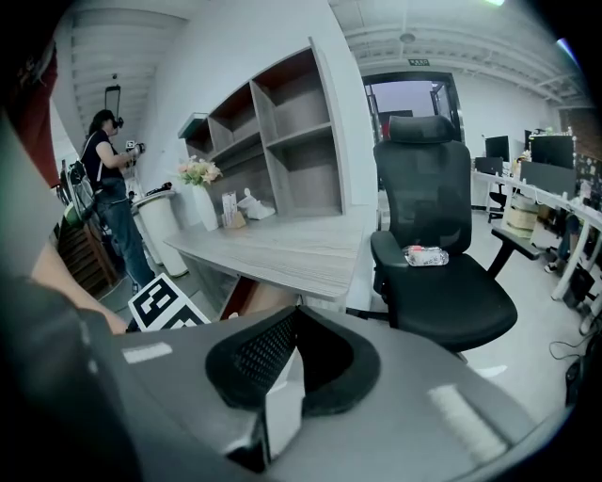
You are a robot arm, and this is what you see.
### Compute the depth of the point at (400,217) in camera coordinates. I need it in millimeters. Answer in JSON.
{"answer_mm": 599}

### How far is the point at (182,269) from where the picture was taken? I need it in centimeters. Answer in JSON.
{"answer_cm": 108.1}

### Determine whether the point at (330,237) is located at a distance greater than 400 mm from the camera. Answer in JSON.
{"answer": false}

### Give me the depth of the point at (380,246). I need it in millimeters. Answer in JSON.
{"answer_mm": 387}

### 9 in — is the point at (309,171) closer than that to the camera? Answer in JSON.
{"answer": false}

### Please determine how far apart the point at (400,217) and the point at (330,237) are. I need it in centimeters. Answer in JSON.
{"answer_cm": 51.9}

